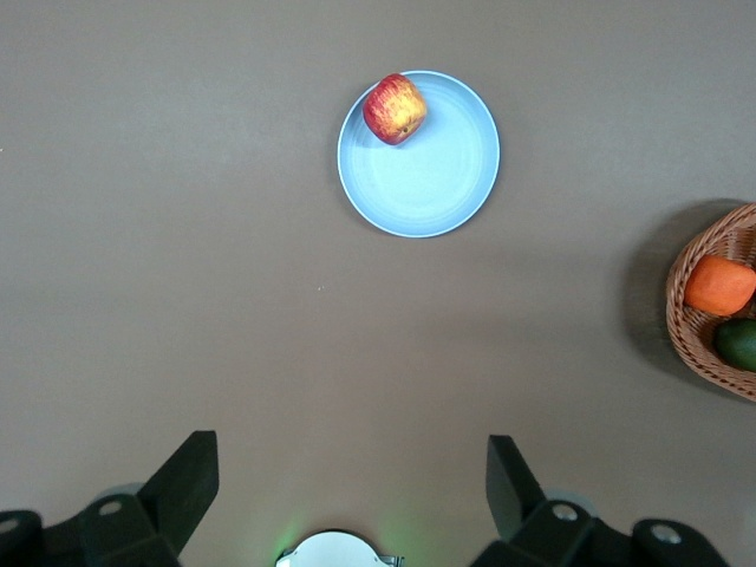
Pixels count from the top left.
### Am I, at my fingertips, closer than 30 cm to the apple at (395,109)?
nope

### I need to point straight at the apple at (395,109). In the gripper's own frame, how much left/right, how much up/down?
2.4 cm to the right, 23.0 cm up

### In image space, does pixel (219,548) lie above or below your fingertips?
below

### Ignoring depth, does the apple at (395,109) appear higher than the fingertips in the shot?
yep

